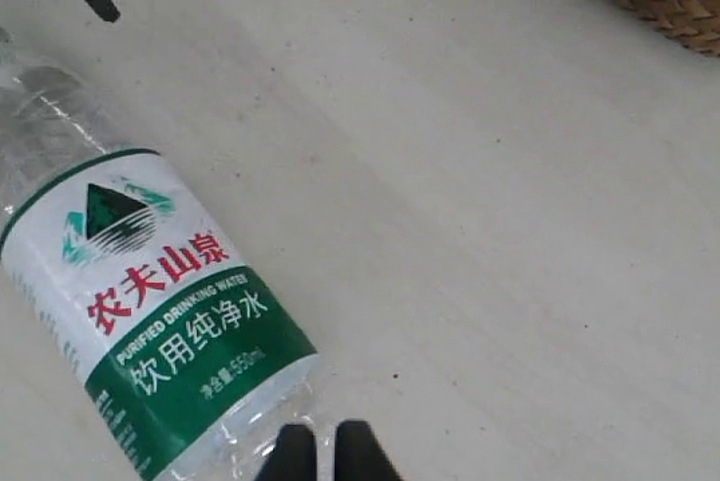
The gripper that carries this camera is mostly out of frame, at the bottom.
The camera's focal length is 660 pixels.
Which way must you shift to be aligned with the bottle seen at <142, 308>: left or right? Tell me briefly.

Looks like left.

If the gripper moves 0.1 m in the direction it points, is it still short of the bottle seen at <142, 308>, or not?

Nope

